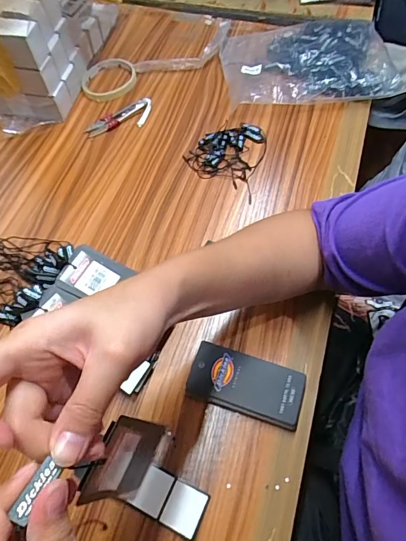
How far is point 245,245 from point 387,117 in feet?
3.624

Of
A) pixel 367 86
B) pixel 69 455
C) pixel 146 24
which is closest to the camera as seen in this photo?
pixel 69 455

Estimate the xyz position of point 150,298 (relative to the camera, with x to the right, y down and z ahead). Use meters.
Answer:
(-0.029, 0.015, 0.220)

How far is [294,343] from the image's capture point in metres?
0.418

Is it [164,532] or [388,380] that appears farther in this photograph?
[164,532]

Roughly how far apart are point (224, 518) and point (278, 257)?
0.229m

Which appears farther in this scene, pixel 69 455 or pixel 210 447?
pixel 210 447

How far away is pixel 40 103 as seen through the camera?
1.860ft

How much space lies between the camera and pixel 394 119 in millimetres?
1188

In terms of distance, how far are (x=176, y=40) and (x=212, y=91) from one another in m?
0.139

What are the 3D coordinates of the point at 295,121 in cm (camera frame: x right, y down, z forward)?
(13.6, -21.9, 56.9)

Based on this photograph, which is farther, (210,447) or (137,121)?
(137,121)

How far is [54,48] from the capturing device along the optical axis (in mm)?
534

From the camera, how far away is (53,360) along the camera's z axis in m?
0.196

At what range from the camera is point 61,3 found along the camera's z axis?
1.785 feet

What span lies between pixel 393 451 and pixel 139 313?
0.692ft

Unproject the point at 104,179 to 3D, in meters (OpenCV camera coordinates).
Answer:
(-0.135, -0.124, 0.534)

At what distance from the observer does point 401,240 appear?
0.289m

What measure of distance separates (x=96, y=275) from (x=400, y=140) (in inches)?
60.57

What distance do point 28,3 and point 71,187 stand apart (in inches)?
9.50

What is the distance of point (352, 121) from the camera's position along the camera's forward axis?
568 mm

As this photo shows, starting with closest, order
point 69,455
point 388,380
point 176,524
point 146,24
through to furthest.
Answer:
point 69,455 → point 388,380 → point 176,524 → point 146,24

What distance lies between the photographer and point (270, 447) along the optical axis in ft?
1.211
